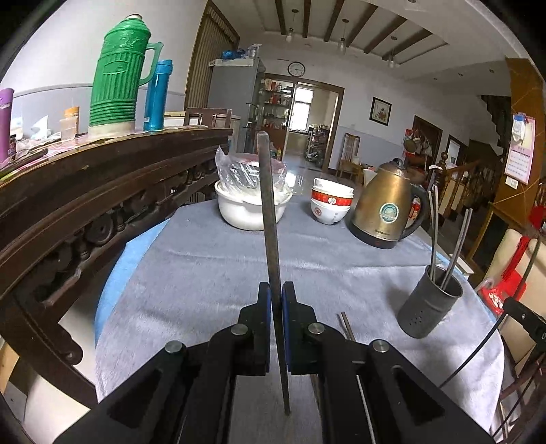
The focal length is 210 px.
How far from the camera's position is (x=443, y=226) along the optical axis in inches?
91.15

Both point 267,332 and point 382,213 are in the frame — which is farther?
point 382,213

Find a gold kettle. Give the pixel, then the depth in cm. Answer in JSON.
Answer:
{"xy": [386, 208], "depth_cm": 45.3}

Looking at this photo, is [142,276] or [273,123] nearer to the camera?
[142,276]

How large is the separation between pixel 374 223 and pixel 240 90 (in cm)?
265.7

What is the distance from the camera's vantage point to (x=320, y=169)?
4.535 meters

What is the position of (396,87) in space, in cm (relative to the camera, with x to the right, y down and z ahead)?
(275.5, -327.8, 319.5)

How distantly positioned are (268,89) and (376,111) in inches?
94.43

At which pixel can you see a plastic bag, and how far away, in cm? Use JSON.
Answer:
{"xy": [242, 175], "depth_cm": 39.3}

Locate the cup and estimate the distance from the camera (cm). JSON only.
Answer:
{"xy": [428, 307], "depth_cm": 22.8}

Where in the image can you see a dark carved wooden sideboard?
(85, 191)

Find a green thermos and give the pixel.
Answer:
[118, 72]

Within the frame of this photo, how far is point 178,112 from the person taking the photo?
131.6 centimetres

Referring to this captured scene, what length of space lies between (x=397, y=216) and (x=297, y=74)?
4.449 meters

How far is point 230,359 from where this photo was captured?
0.200 ft

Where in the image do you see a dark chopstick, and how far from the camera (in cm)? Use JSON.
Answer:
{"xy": [268, 212], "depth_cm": 9.8}

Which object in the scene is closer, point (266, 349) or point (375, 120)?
point (266, 349)

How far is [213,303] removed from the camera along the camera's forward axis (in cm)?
26.7

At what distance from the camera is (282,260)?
15.01 inches

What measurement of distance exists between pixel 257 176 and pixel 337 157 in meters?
4.399

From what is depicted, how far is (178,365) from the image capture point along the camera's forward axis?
55 mm

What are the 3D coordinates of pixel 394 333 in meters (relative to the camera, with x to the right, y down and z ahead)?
(0.186, 0.150, 0.253)

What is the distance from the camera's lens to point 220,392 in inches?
1.81
